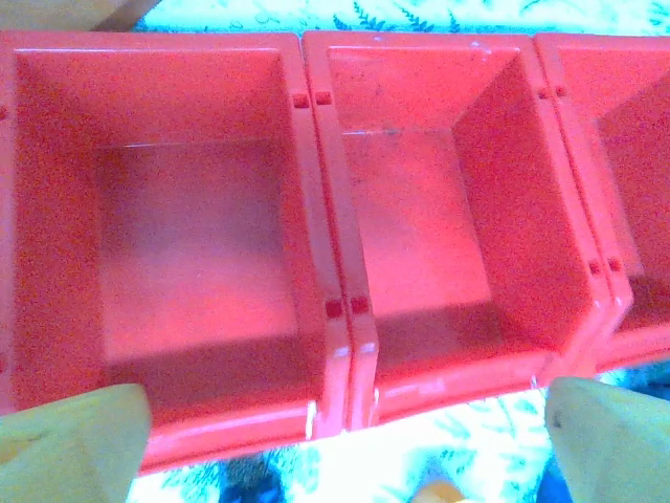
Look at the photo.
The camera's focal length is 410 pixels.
Q1. Verify: point column 428, row 387 has smaller depth from the camera than point column 508, row 162.
A1. Yes

Q2. Looking at this photo, what's the depth of point column 239, row 347?
A2. Roughly 22 cm.

Q3. Which sits in front relative to the camera, point column 302, row 217 or point column 98, row 27?
A3. The nearer one is point column 302, row 217.

Q4. What's the distance to point column 179, row 359 from the camera position?
A4. The depth is 21 cm.

Q5. What's the distance from my viewpoint to point column 537, row 319?
A5. 21 cm from the camera.

Q6. Checking: how far is point column 179, row 359 from point column 302, row 217?
A6. About 10 cm, straight-line.

